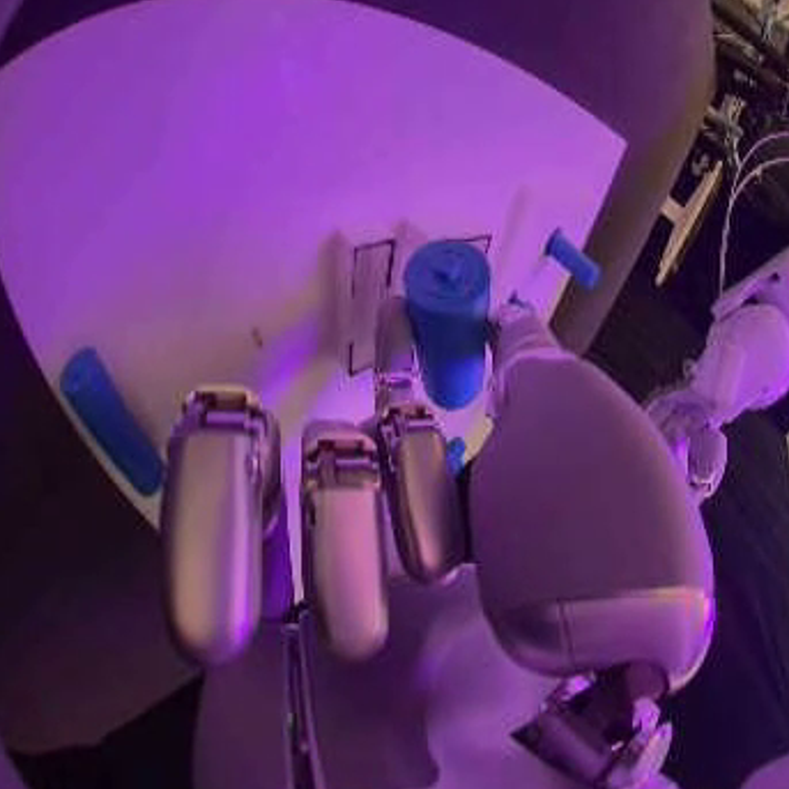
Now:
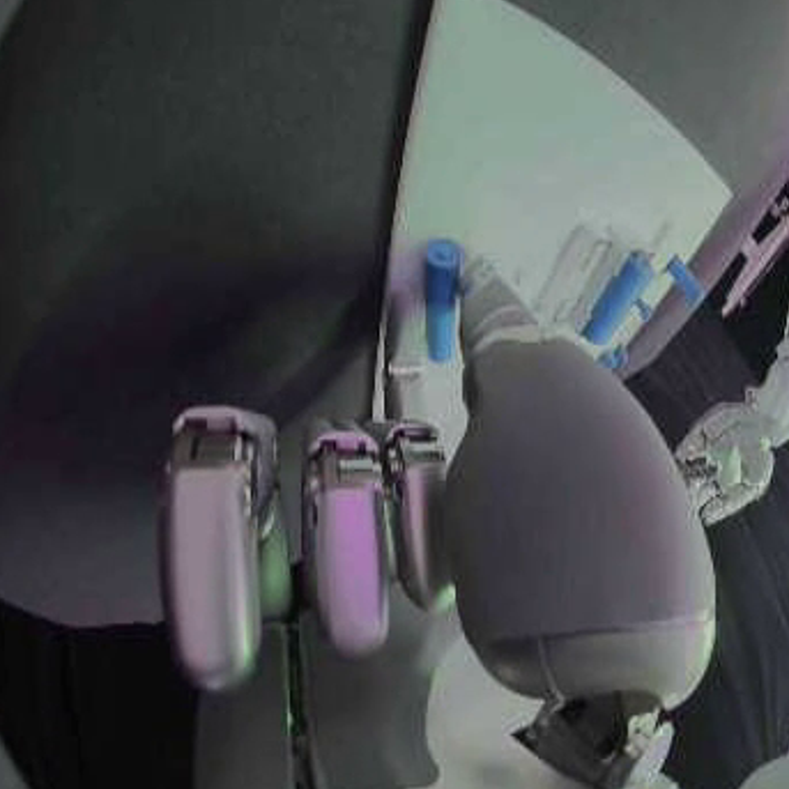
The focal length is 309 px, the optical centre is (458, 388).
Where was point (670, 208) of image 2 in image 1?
[523, 169]
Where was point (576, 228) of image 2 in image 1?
[331, 241]
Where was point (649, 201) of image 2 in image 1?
[473, 165]
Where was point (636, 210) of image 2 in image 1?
[449, 183]
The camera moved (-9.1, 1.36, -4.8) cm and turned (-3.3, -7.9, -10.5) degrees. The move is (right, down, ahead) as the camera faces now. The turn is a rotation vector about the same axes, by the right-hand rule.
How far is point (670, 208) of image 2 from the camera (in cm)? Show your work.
Match in image 1: (523, 169)
Lens distortion: too large to triangulate
Estimated depth ≈ 19.8 cm
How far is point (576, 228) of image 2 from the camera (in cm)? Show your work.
Match in image 1: (331, 241)
Lens distortion: too large to triangulate
Estimated depth ≈ 15.9 cm
